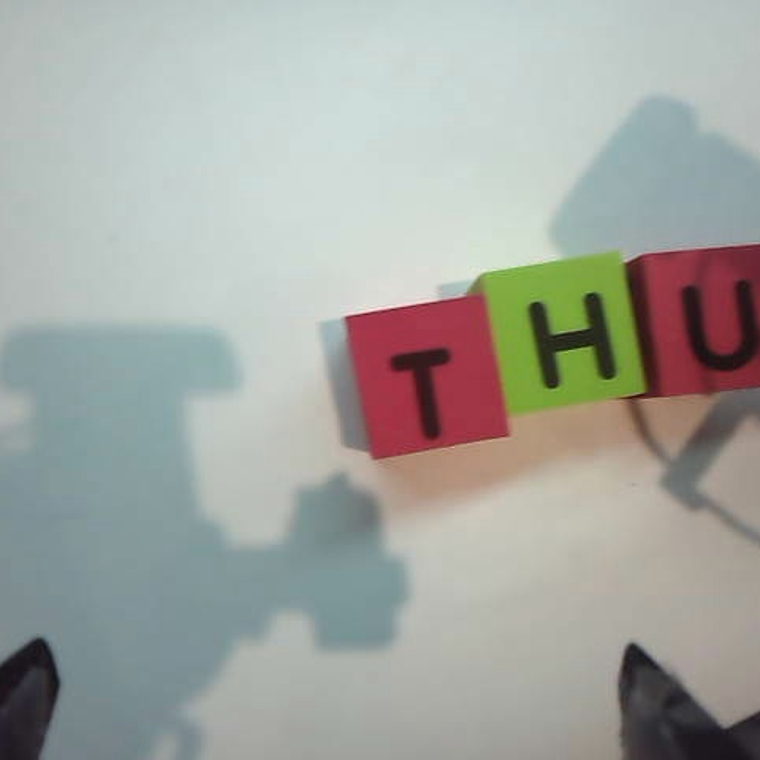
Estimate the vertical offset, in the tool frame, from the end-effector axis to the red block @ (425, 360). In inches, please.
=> The up/down offset of the red block @ (425, 360) from the tool axis, in the gripper's frame, is 1.2 inches down.
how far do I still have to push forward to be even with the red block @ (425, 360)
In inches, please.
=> 5.9 inches more.
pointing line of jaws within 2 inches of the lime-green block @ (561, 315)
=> No
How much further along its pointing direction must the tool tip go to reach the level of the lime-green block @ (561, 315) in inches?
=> 6.5 inches along the approach axis.
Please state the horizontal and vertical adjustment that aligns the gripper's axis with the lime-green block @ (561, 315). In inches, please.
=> Move 2.4 inches to the right and 0.8 inches down.
